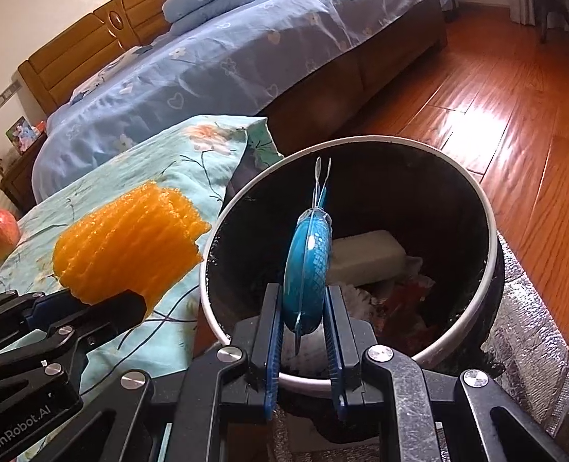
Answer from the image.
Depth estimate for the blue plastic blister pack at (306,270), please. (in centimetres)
10.6 cm.

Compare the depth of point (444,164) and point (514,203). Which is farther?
Point (514,203).

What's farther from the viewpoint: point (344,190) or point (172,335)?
Point (344,190).

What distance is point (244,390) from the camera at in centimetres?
7.2 cm.

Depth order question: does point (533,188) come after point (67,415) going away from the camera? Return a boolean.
True

